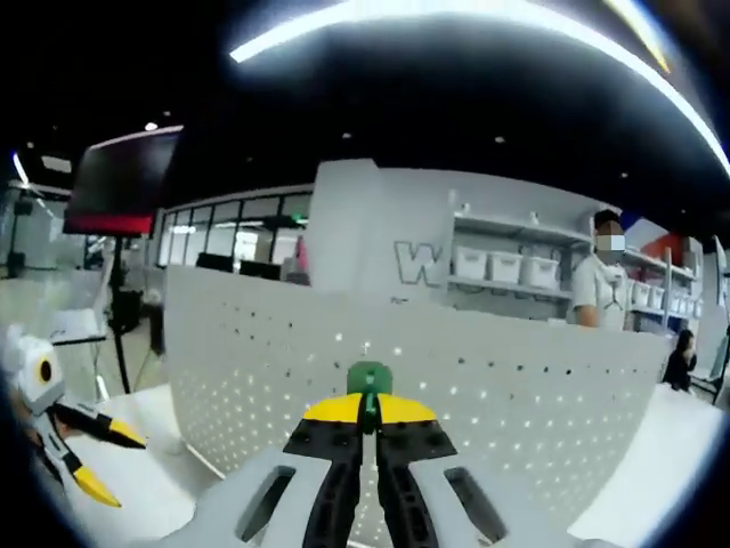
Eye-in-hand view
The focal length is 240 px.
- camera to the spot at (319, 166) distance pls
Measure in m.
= 2.93
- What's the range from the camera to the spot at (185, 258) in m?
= 4.13
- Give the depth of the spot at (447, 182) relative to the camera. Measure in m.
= 2.54
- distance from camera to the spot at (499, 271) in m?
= 1.86
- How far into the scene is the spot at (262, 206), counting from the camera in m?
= 3.70
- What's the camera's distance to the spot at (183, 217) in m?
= 4.25
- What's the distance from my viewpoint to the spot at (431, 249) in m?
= 2.58
